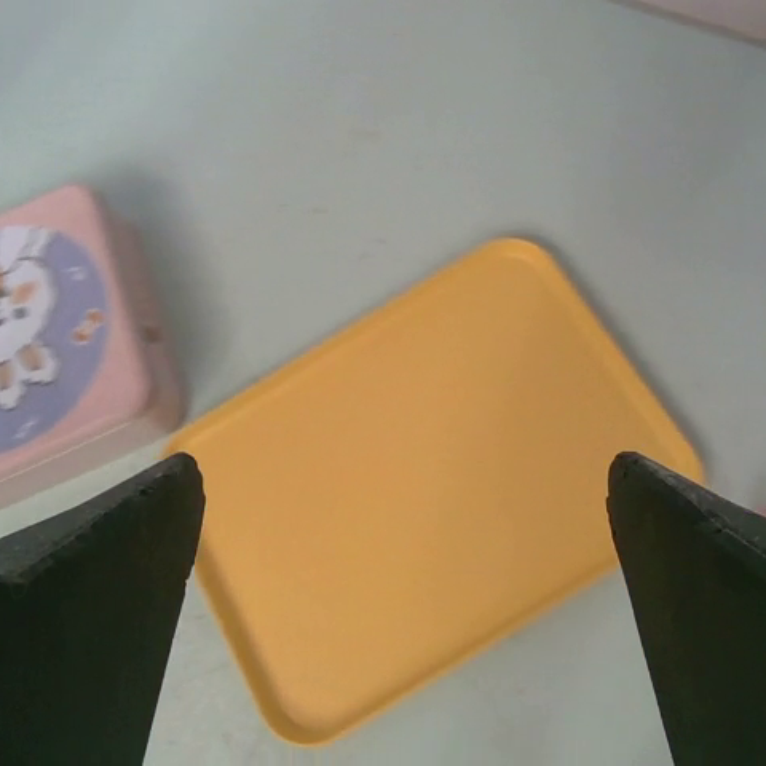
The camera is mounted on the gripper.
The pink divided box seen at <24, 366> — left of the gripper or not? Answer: Yep.
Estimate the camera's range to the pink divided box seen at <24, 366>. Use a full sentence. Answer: Relative to the camera, the pink divided box seen at <24, 366> sits at a depth of 44.9 centimetres.
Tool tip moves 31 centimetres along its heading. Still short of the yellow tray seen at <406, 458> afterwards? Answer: Nope.
